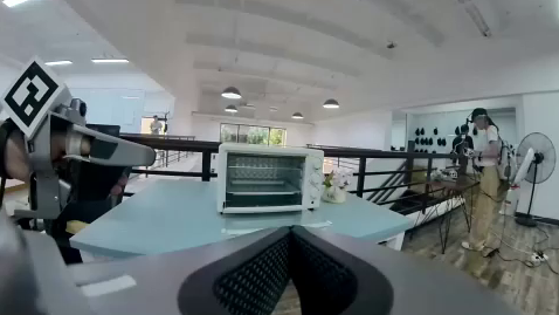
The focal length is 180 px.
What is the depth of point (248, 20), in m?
3.27
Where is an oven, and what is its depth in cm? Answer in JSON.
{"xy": [257, 178], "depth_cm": 88.8}
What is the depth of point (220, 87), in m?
5.65
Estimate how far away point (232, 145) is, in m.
0.61
